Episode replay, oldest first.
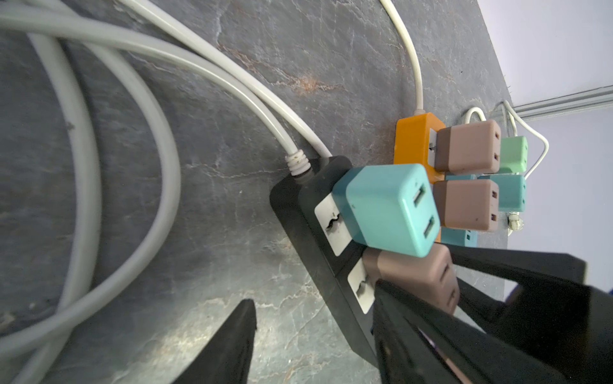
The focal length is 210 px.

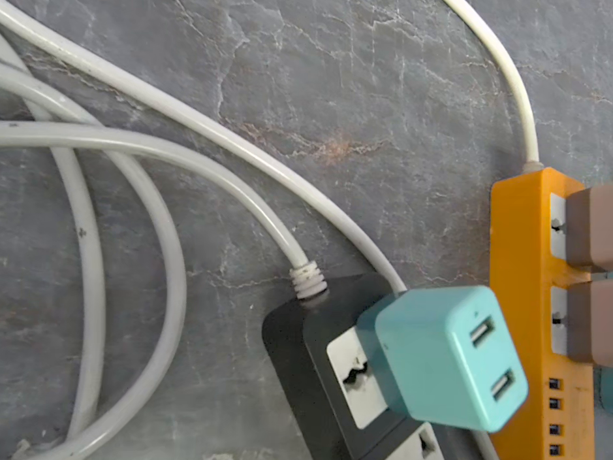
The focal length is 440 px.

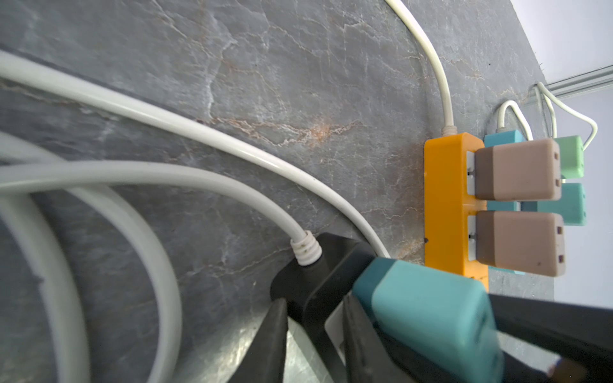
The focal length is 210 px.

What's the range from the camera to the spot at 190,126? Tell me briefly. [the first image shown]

Roughly 11.0 cm.

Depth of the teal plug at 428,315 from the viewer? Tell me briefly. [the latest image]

7.2 cm, roughly.

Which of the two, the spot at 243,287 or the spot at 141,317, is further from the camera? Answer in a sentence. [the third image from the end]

I'd go with the spot at 243,287.

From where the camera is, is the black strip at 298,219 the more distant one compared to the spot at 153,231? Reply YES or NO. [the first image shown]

YES

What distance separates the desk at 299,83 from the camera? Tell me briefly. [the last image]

12.5 cm or so.

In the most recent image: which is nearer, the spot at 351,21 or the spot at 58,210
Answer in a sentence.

The spot at 58,210 sits closer.

